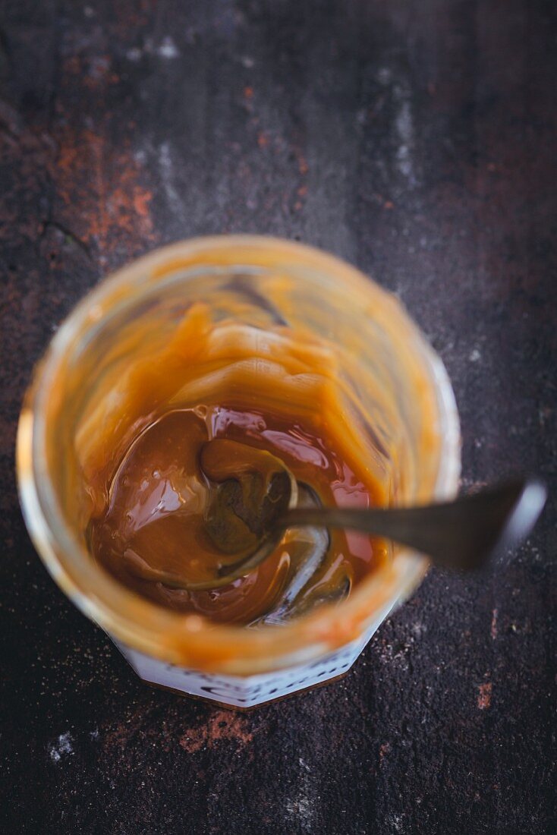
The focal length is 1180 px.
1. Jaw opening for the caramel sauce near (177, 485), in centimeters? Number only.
6.8
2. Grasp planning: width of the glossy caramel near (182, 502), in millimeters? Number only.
60
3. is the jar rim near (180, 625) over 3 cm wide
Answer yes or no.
Yes.
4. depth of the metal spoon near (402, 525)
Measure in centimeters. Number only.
20.3
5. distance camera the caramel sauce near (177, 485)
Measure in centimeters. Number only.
24.9
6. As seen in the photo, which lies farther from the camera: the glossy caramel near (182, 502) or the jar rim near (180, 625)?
glossy caramel
